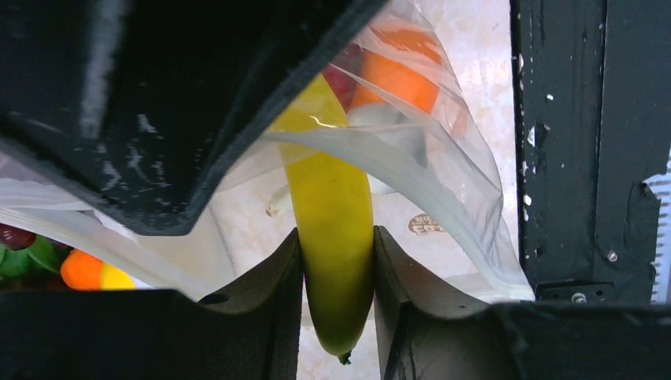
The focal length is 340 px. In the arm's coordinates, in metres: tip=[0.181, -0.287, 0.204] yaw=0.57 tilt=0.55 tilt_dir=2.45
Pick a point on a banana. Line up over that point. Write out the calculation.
Banana: at (329, 189)
Going straight down, the gripper lands at: (341, 234)
Error right in the image ≈ -0.001 m
Error up in the image ≈ 0.029 m
Image right, in the arm's axes = (cos(yaw), sin(yaw)) = (cos(0.57), sin(0.57)) = (0.842, 0.540)
Image up, in the arm's axes = (-sin(yaw), cos(yaw)) = (-0.540, 0.842)
Move = error right × image right + error up × image up = -0.001 × (0.842, 0.540) + 0.029 × (-0.540, 0.842) = (-0.017, 0.024) m
Target = tip + move = (0.181, -0.287) + (-0.017, 0.024) = (0.164, -0.263) m
Distance to move = √((-0.017)² + 0.024²) = 0.029 m
Lined up before the move (within 0.02 m)? 0.029 ≥ 0.02, so no
